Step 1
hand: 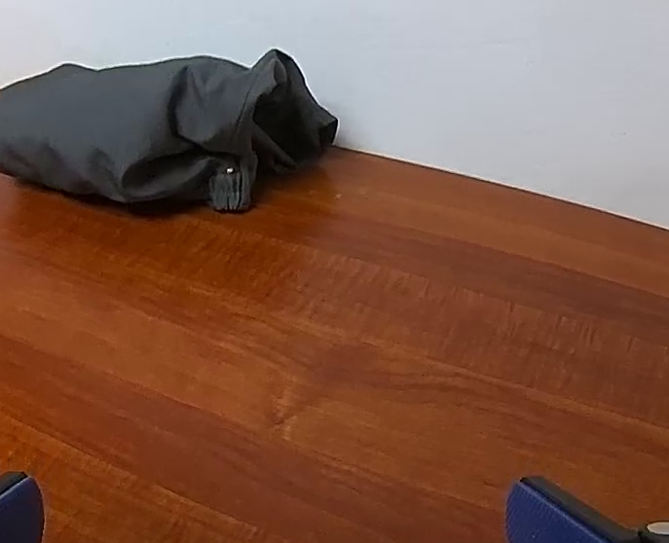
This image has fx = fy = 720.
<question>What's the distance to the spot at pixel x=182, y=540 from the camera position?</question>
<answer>Approximately 15.4 inches</answer>
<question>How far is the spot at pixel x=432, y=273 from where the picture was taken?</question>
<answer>Approximately 23.2 inches</answer>
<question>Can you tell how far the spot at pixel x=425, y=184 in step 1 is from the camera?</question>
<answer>Approximately 27.5 inches</answer>
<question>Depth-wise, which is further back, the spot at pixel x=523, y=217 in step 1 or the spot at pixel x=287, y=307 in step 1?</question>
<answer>The spot at pixel x=523, y=217 in step 1</answer>
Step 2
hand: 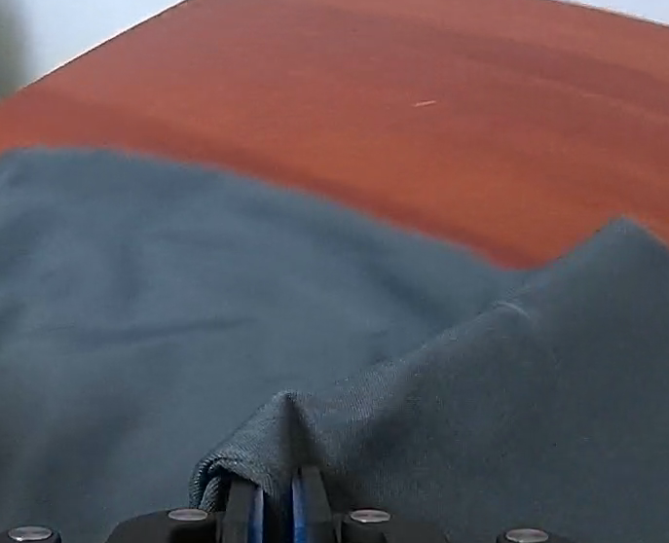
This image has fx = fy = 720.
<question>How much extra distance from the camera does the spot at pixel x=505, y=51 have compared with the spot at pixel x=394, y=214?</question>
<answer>Approximately 4.7 inches</answer>
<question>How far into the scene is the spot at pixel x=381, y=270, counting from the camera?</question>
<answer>Approximately 11.3 inches</answer>
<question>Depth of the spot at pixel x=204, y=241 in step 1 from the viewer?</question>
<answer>Approximately 24.3 inches</answer>
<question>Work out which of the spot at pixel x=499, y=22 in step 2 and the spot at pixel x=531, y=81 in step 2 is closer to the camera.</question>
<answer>The spot at pixel x=531, y=81 in step 2</answer>
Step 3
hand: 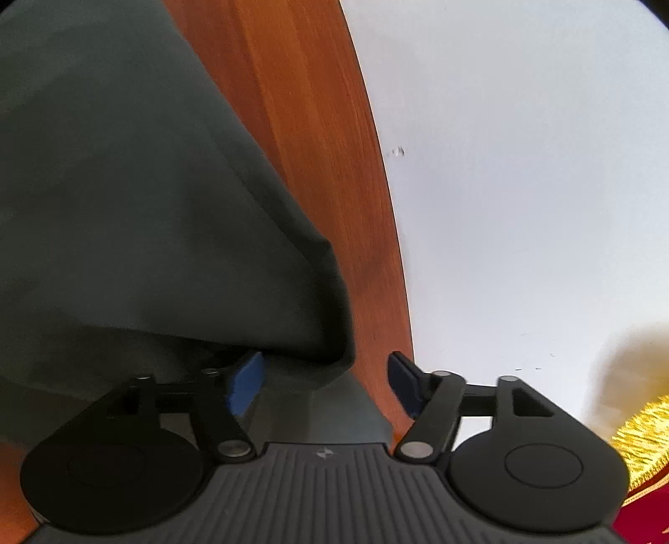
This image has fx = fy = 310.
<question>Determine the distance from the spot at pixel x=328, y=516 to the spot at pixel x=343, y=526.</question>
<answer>Approximately 0.1 inches</answer>
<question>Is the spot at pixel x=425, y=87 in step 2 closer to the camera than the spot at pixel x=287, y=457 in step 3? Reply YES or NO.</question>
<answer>NO</answer>
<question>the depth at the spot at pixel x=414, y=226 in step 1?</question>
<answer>Approximately 25.2 inches</answer>
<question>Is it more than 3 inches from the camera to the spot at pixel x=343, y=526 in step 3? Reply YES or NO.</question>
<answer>NO</answer>
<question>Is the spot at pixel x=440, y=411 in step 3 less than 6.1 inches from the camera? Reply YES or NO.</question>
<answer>YES</answer>
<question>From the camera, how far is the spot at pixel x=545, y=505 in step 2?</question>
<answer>Approximately 7.5 inches</answer>
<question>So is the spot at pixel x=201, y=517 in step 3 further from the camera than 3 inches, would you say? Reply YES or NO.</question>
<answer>NO</answer>
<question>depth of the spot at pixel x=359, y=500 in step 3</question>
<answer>Approximately 1.6 inches</answer>
